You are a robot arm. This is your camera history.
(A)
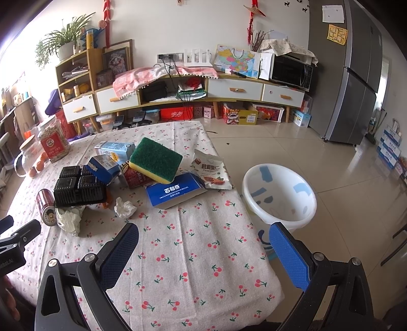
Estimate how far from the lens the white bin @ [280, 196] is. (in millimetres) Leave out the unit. 426
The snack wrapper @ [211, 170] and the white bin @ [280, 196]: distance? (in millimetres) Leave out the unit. 236
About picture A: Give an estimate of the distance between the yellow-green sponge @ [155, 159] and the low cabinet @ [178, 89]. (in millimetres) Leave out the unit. 1096
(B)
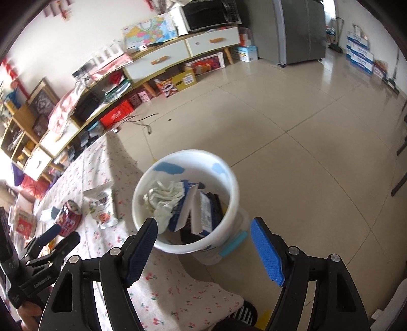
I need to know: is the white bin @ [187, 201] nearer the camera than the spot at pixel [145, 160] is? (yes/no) yes
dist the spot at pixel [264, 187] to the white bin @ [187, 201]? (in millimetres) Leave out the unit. 356
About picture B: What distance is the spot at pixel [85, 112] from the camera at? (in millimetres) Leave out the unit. 876
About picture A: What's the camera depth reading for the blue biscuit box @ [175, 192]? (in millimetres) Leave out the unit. 268
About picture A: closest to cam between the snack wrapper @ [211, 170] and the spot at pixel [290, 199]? snack wrapper @ [211, 170]
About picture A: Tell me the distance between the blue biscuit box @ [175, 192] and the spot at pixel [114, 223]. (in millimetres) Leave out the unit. 128
